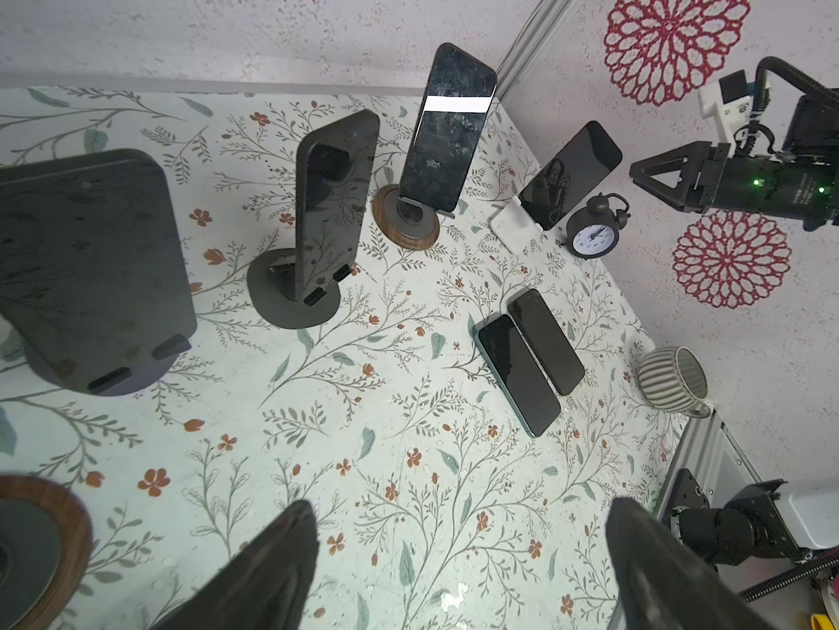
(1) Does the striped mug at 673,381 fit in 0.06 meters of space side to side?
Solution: No
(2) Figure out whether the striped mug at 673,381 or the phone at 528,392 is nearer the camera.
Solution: The phone
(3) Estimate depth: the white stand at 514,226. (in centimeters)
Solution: 58.6 centimeters
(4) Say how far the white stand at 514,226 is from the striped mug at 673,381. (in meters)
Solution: 0.344 meters
